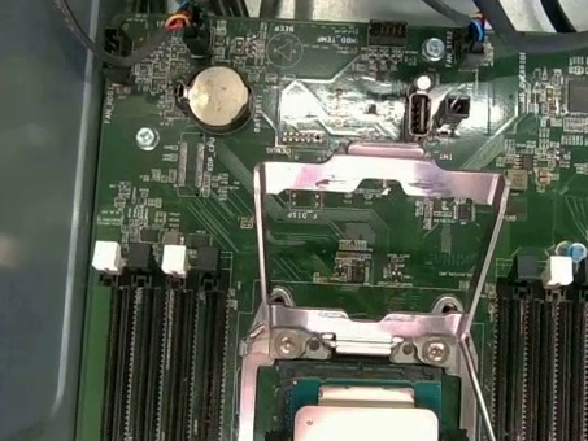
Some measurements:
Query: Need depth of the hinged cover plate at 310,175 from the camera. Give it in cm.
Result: 12.3
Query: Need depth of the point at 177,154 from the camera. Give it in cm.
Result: 17.6
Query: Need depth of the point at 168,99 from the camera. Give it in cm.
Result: 17.8
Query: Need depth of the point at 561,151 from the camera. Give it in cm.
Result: 16.6
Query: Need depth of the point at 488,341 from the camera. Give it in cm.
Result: 16.0
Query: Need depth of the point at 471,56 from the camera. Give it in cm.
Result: 16.3
